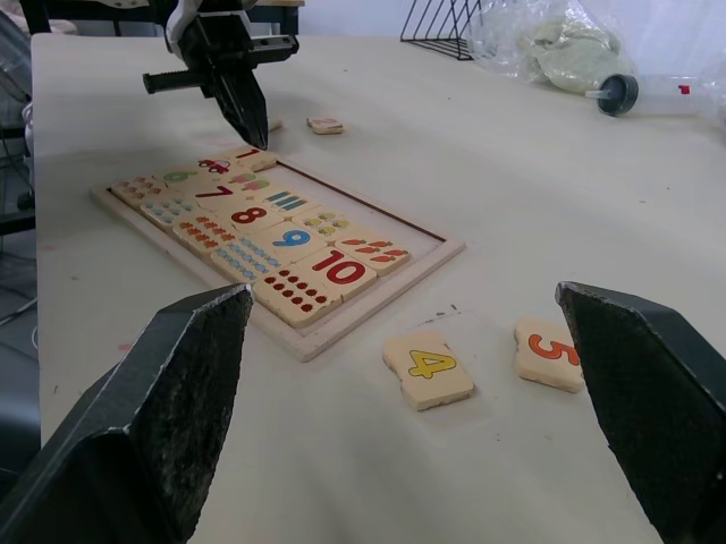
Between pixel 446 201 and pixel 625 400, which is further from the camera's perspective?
pixel 446 201

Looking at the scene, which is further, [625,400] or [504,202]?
[504,202]

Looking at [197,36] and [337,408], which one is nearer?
[337,408]

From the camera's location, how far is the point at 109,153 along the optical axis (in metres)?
0.33

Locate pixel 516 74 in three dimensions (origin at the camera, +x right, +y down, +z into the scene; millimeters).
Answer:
(241, -287, 657)

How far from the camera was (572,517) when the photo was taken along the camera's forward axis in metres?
0.13

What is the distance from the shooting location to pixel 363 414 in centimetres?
15.9

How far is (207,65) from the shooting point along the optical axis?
1.109ft

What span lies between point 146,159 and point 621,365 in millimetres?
336

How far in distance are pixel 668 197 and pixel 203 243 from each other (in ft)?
1.13

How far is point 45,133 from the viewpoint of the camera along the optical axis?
1.174 feet

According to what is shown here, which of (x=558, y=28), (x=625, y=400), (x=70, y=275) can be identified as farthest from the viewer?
(x=558, y=28)

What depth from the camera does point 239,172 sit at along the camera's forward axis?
0.31 meters

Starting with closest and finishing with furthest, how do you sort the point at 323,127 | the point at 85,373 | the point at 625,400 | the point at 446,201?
the point at 625,400, the point at 85,373, the point at 446,201, the point at 323,127

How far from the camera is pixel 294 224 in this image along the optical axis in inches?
10.12

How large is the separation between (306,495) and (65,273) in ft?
0.54

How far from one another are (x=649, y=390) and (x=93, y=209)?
0.29 m

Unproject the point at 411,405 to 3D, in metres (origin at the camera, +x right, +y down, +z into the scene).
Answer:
(0.020, 0.053, 0.164)

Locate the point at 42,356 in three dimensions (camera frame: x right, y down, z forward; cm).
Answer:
(-12.2, 3.6, 16.9)

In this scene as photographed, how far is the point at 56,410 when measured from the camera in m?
0.15

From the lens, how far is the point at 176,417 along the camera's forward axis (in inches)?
2.55

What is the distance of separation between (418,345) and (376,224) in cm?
10.3

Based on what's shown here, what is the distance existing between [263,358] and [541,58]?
0.63 meters
